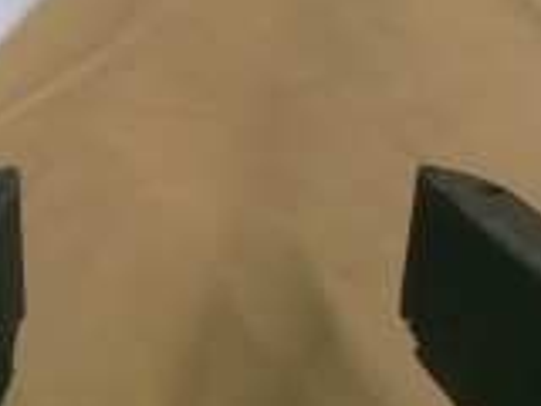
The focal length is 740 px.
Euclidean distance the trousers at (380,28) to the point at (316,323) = 74mm
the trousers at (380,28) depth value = 183mm
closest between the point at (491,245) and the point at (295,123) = The point at (491,245)
